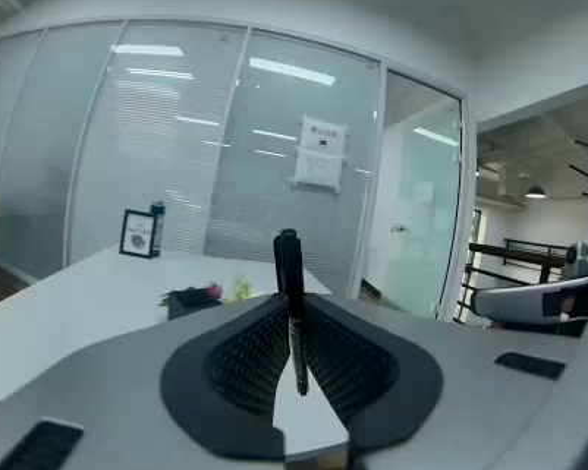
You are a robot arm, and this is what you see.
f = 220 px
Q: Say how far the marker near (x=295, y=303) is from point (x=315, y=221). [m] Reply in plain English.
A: Taking depth into account, the marker near (x=295, y=303) and point (x=315, y=221) are 1.40 m apart.
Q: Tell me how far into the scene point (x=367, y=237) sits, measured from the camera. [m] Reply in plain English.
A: In this image, the depth of point (x=367, y=237) is roughly 1.58 m.
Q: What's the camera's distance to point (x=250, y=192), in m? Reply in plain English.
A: The estimated depth of point (x=250, y=192) from the camera is 1.42 m.
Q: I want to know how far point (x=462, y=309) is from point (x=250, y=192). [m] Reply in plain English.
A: The distance from point (x=462, y=309) to point (x=250, y=192) is 2.25 m.
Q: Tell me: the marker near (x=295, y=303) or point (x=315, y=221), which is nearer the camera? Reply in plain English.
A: For the marker near (x=295, y=303) versus point (x=315, y=221), closer to the camera is the marker near (x=295, y=303).
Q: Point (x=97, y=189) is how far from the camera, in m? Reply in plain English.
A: Point (x=97, y=189) lies at roughly 1.26 m from the camera.
